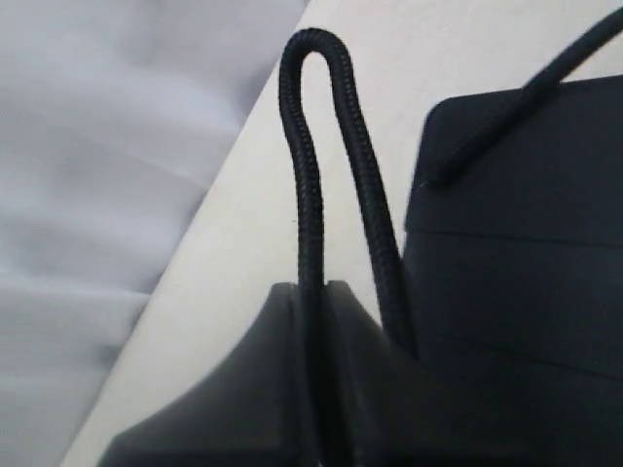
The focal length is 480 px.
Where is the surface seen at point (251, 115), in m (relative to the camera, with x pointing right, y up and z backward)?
(-0.057, 0.094, -0.465)

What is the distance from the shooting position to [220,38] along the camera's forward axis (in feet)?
1.41

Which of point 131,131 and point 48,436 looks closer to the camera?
point 131,131

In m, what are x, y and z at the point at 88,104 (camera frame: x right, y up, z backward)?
(-0.178, 0.086, -0.388)

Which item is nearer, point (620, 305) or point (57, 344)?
point (620, 305)

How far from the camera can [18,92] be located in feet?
1.18

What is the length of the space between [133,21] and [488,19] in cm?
27.0

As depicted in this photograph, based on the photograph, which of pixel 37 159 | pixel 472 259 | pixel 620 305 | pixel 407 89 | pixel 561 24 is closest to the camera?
pixel 620 305

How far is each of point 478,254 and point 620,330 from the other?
0.162ft

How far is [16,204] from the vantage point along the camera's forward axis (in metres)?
0.39

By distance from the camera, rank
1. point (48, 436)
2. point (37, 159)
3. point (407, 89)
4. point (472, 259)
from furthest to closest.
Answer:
1. point (48, 436)
2. point (37, 159)
3. point (407, 89)
4. point (472, 259)

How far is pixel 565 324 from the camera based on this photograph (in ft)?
0.48

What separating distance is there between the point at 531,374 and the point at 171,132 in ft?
1.19

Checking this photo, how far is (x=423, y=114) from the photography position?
0.31m

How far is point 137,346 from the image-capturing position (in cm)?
46.6

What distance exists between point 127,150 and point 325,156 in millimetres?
179

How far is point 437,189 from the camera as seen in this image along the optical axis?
196mm

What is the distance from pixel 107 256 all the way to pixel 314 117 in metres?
0.23

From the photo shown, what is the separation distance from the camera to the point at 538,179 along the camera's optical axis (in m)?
0.17

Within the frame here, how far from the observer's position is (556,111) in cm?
17.2

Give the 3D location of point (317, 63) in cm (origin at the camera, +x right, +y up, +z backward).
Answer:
(0.7, 12.8, -41.4)

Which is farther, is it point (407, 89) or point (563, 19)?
point (407, 89)

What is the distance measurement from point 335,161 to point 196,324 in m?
0.18
